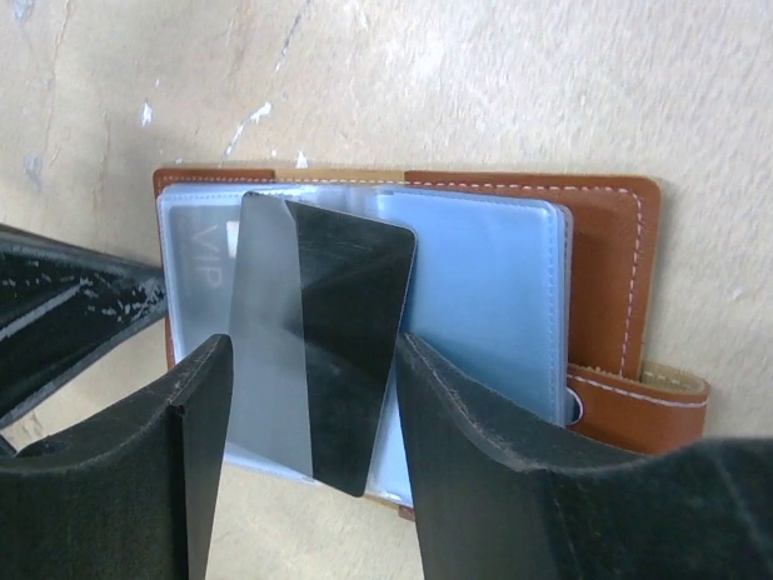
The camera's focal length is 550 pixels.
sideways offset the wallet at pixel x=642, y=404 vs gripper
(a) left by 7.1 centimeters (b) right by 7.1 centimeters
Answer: (b) right by 7.1 centimeters
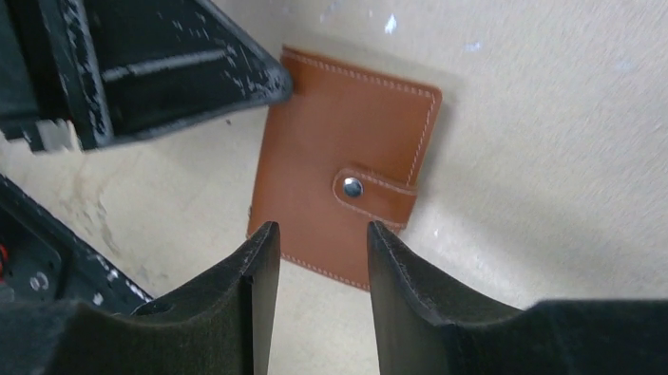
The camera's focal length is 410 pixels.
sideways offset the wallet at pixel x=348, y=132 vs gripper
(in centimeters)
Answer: right by 1.1 centimeters
